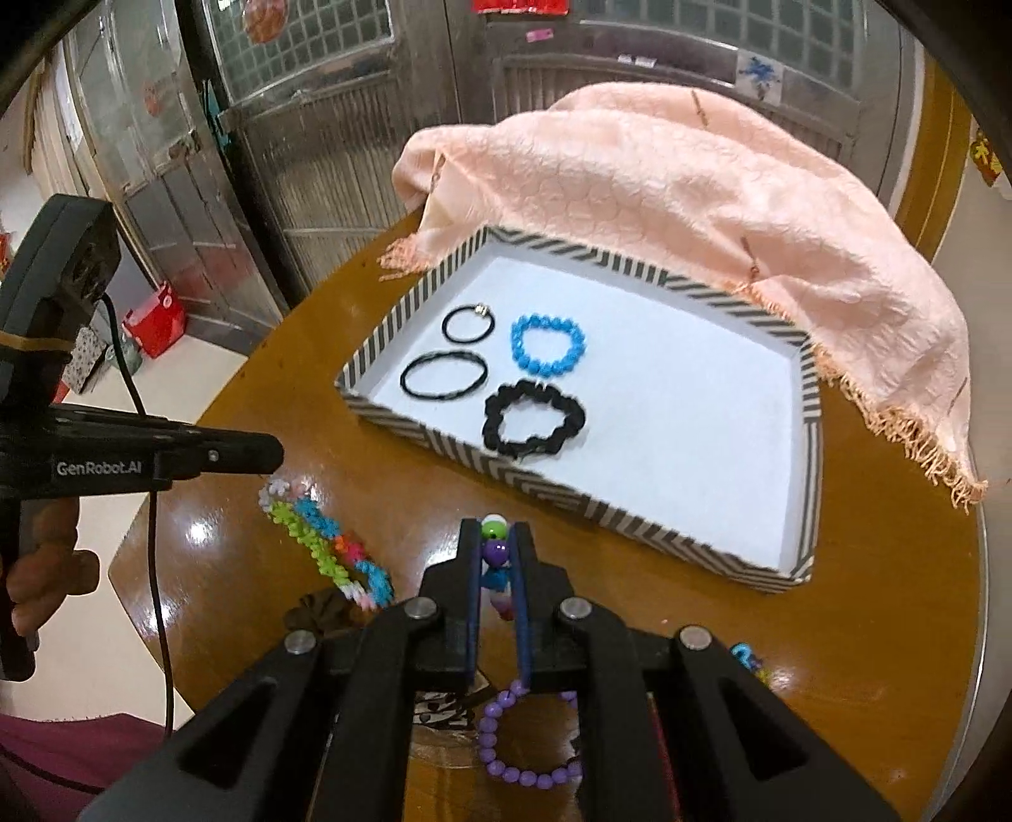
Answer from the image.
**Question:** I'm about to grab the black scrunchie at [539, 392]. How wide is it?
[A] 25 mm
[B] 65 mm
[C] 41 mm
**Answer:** [B] 65 mm

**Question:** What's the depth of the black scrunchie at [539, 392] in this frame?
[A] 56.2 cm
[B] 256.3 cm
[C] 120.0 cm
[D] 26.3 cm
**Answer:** [D] 26.3 cm

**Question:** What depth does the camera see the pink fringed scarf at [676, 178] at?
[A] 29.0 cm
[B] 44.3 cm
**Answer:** [A] 29.0 cm

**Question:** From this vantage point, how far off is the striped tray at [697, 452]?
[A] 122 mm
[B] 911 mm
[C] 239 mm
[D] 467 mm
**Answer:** [C] 239 mm

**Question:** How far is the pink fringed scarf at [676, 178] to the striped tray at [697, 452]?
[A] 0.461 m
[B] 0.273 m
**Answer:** [B] 0.273 m

